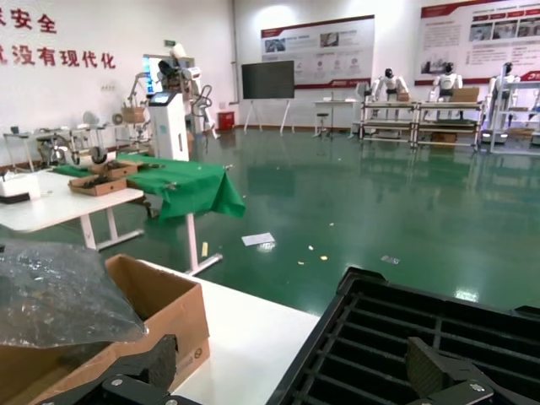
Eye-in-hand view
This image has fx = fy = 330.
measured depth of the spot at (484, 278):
2.10 metres
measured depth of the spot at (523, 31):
5.33 metres
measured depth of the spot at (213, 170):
2.15 metres
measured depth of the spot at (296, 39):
6.86 metres
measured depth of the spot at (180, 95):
3.25 metres
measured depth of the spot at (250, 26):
7.21 metres
